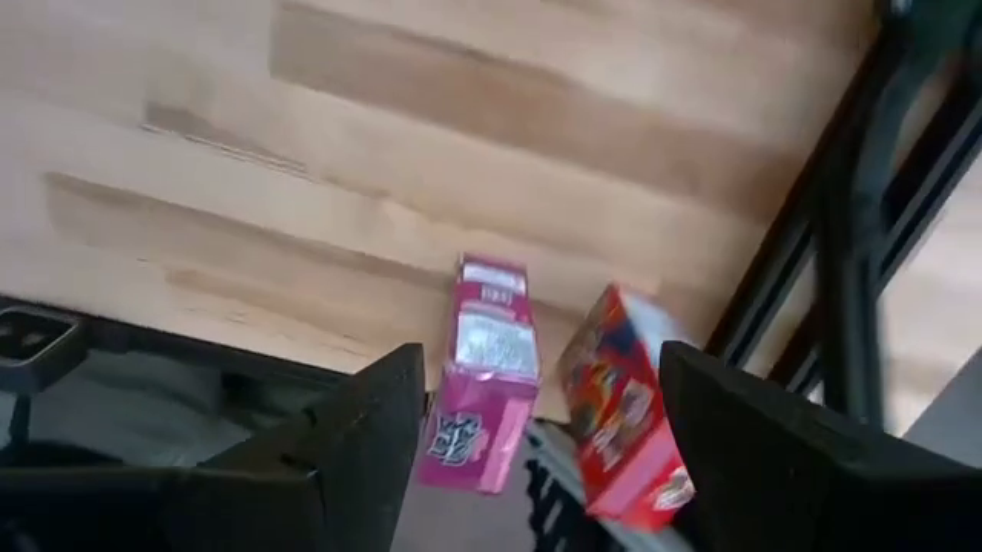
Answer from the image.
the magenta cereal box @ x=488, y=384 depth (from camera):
206 millimetres
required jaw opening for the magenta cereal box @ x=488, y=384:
40 millimetres
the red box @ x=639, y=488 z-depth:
226 millimetres
